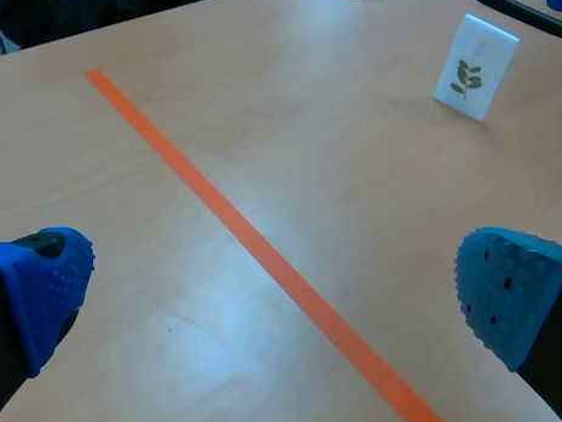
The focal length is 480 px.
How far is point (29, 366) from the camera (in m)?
0.092
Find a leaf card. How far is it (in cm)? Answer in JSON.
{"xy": [475, 65], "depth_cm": 48.7}
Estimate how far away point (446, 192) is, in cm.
43.5
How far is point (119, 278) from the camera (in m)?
0.362
